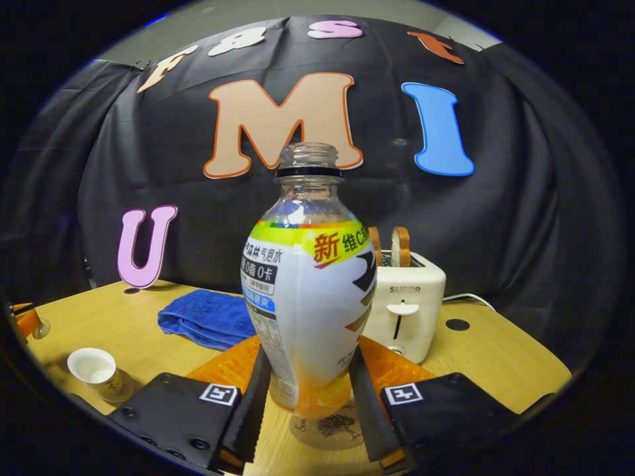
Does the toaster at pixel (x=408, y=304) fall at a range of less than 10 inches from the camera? Yep.
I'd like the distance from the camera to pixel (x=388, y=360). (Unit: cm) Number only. 8.9
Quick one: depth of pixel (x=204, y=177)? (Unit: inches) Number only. 17.1
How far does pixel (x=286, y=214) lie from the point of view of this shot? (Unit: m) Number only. 0.071
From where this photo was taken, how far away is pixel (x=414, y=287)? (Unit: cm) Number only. 18.1
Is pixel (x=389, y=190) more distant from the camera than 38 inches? Nope.
